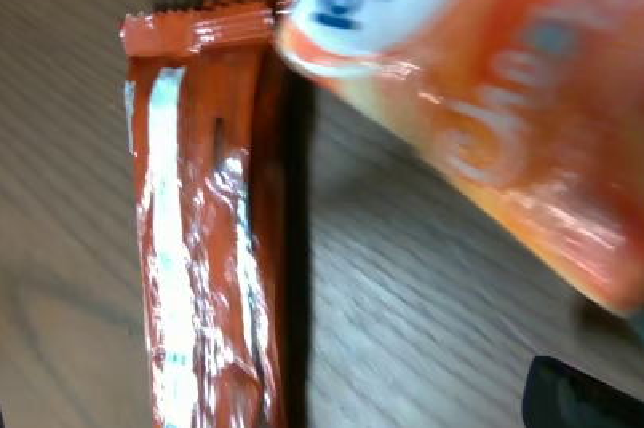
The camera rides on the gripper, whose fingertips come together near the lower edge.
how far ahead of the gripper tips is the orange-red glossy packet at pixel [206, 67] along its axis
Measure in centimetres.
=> roughly 5.4cm
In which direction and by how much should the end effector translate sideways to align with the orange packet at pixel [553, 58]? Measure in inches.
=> right: 1.6in
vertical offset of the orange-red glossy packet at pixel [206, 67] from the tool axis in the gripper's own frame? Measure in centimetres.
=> up: 5.4cm
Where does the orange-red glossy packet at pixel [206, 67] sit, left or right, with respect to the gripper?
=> left
